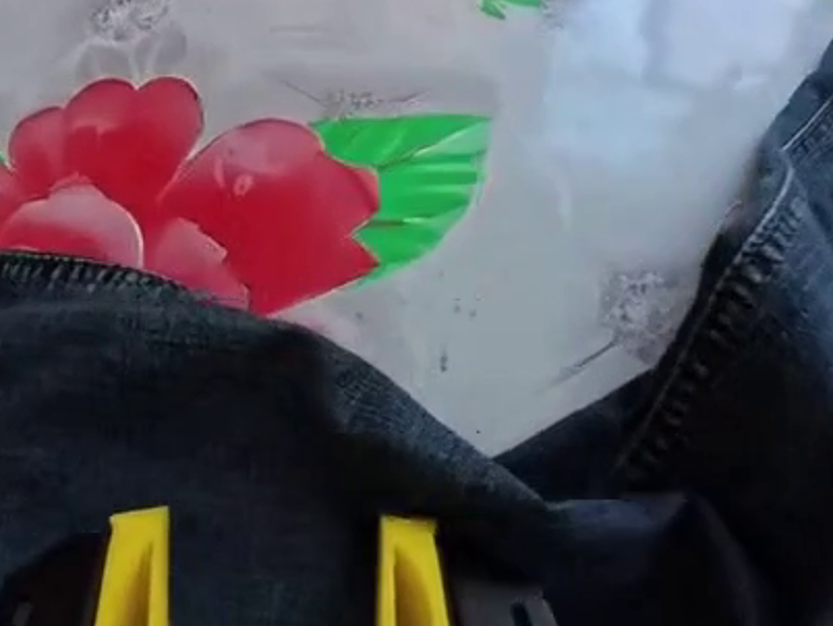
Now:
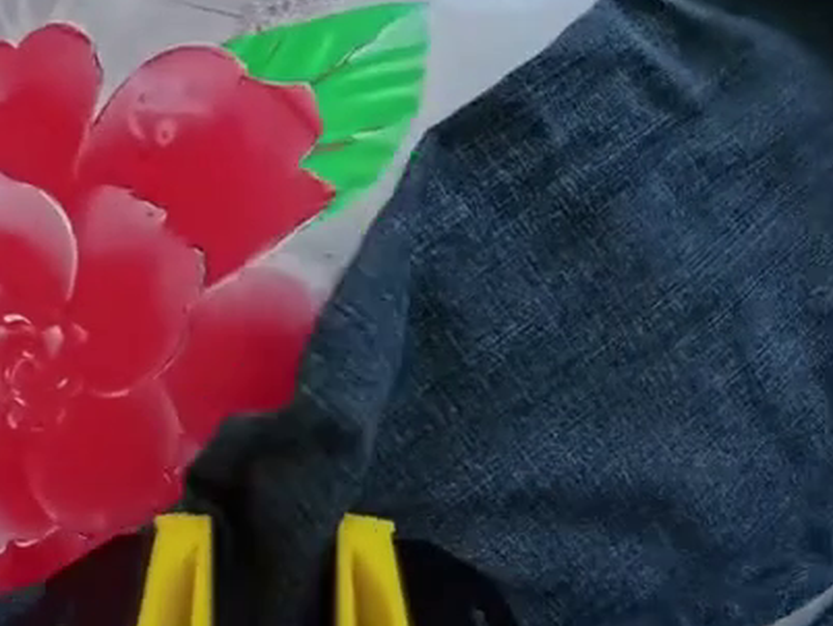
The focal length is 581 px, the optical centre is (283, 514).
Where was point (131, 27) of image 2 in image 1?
[236, 94]
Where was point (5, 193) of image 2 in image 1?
[94, 206]
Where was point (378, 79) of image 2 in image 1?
[435, 176]
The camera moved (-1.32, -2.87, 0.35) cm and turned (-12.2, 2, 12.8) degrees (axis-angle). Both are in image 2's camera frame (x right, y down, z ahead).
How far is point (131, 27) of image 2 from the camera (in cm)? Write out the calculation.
In image 1: (236, 94)
Lens distortion: too large to triangulate
Estimated depth ≈ 14.3 cm
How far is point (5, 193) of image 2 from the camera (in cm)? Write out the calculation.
In image 1: (94, 206)
Lens distortion: too large to triangulate
Estimated depth ≈ 15.6 cm
